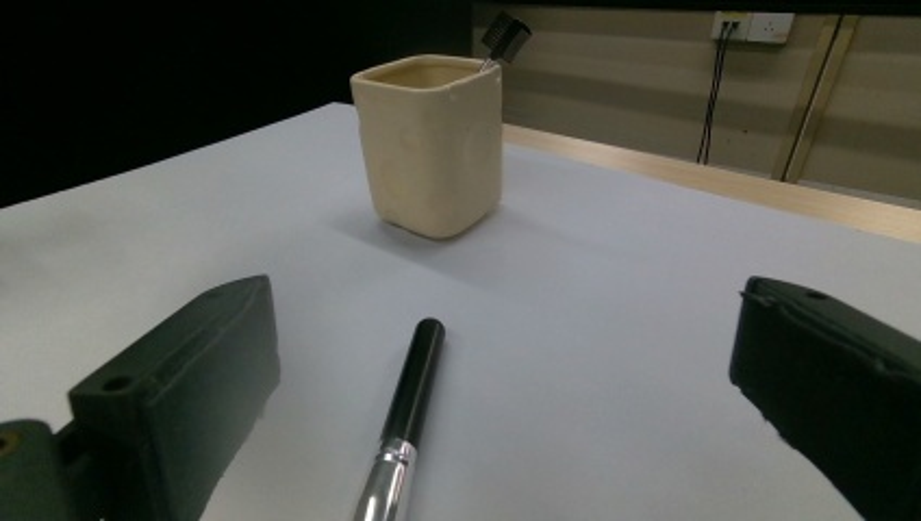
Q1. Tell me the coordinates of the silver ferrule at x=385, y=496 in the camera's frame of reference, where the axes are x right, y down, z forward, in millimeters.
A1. [-27, 87, 172]

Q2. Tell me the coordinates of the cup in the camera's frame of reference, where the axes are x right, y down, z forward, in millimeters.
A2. [-19, -94, 274]

